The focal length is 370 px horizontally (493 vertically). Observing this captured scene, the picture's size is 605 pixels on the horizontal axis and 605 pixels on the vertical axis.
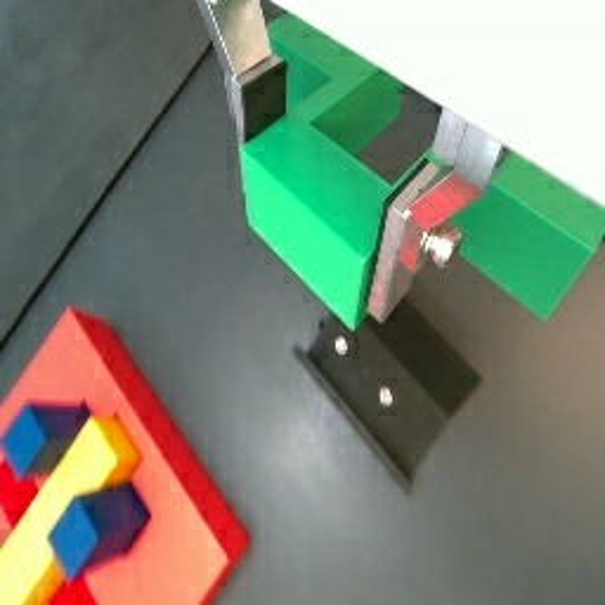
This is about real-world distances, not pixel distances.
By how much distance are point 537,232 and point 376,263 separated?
0.210 ft

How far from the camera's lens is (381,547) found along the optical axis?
307 mm

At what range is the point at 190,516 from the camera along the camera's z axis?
0.954 feet

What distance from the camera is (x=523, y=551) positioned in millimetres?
285

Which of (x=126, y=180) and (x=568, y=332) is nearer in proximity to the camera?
(x=568, y=332)

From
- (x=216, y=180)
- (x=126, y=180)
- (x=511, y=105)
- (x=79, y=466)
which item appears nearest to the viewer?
(x=511, y=105)

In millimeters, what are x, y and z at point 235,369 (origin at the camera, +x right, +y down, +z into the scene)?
(-59, 47, 361)

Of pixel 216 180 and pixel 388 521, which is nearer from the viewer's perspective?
pixel 388 521

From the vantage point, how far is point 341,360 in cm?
33.4

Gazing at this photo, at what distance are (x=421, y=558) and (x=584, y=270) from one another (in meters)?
0.228

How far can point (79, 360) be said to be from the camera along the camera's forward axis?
0.337m

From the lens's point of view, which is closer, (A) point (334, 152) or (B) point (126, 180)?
(A) point (334, 152)

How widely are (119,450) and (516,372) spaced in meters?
0.329

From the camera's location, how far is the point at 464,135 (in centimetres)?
9.6

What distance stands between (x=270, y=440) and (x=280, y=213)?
22.7 cm

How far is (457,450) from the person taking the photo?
0.308m

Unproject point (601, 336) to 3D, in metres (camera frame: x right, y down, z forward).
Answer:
(0.251, 0.019, 0.300)

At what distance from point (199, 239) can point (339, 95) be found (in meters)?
0.258

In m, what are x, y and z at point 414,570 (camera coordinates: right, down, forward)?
(0.097, 0.162, 0.299)

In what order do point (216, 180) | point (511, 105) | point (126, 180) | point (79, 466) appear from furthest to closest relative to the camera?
point (126, 180), point (216, 180), point (79, 466), point (511, 105)

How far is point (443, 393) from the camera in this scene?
30.2 cm

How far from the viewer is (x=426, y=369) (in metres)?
0.306

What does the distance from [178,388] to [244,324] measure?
0.082m
